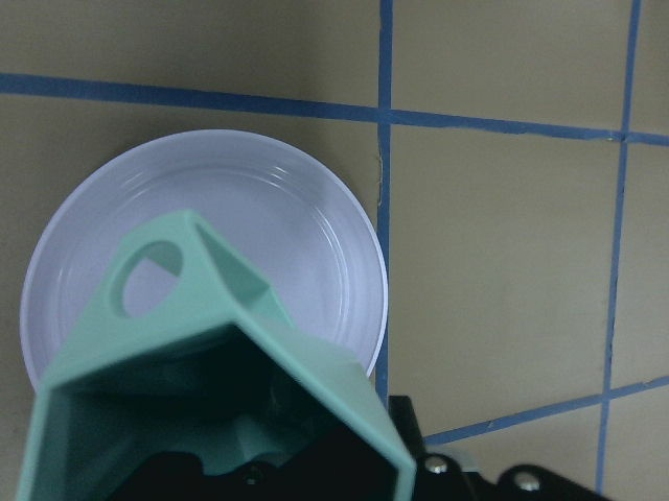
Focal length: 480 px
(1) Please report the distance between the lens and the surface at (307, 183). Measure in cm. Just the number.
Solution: 29
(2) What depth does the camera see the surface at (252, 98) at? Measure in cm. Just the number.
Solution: 29
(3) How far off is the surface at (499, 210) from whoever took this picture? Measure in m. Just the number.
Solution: 0.38
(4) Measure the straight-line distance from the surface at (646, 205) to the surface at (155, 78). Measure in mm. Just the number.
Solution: 431
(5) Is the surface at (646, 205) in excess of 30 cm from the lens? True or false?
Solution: True.
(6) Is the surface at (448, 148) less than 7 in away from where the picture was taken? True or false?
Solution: False.
